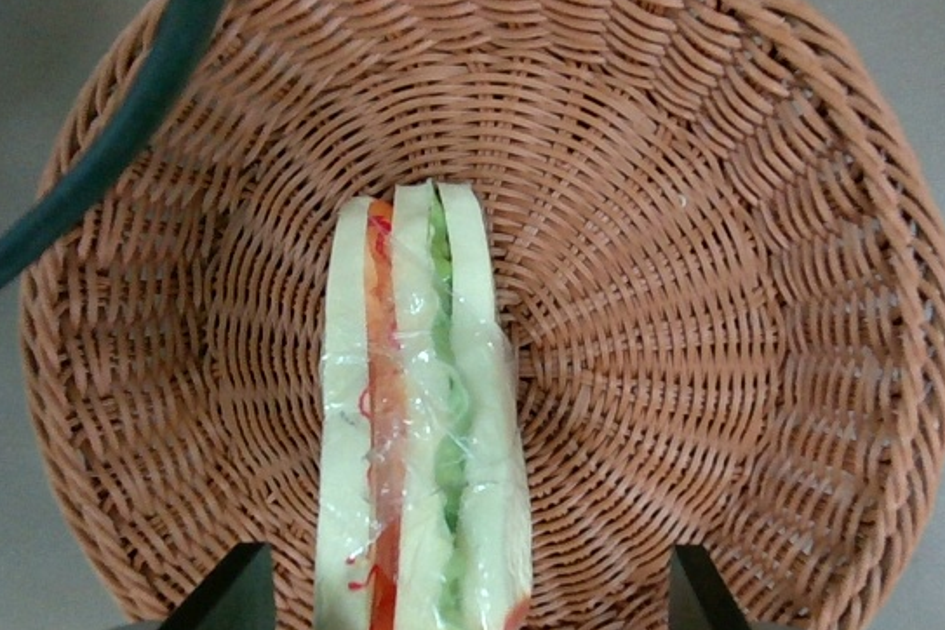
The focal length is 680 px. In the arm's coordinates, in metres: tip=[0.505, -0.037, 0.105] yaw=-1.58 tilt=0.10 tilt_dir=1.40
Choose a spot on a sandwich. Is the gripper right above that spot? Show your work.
Sandwich: at (422, 451)
Going straight down, the gripper lands at: (476, 554)
Offset right in the image ≈ -0.013 m
Offset up in the image ≈ 0.024 m
Image right, in the arm's axes = (cos(yaw), sin(yaw)) = (cos(-1.58), sin(-1.58)) = (-0.009, -1.000)
Image up, in the arm's axes = (-sin(yaw), cos(yaw)) = (1.000, -0.009)
Move = offset right * image right + offset up * image up = -0.013 * (-0.009, -1.000) + 0.024 * (1.000, -0.009) = (0.024, 0.013) m
Target = tip + move = (0.505, -0.037) + (0.024, 0.013) = (0.529, -0.024) m
Length of the move = sqrt(0.024^2 + 0.013^2) = 0.027 m
Lined up (within 0.02 m)? 0.027 >= 0.02, so no
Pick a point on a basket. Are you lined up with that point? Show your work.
Basket: at (714, 261)
Going straight down, the gripper lands at: (476, 554)
Offset right in the image ≈ 0.070 m
Offset up in the image ≈ 0.067 m
Image right, in the arm's axes = (cos(yaw), sin(yaw)) = (cos(-1.58), sin(-1.58)) = (-0.009, -1.000)
Image up, in the arm's axes = (-sin(yaw), cos(yaw)) = (1.000, -0.009)
Move = offset right * image right + offset up * image up = 0.070 * (-0.009, -1.000) + 0.067 * (1.000, -0.009) = (0.066, -0.071) m
Target = tip + move = (0.505, -0.037) + (0.066, -0.071) = (0.571, -0.108) m
Length of the move = sqrt(0.066^2 + (-0.071)^2) = 0.097 m
Lined up (within 0.02 m)? 0.097 >= 0.02, so no
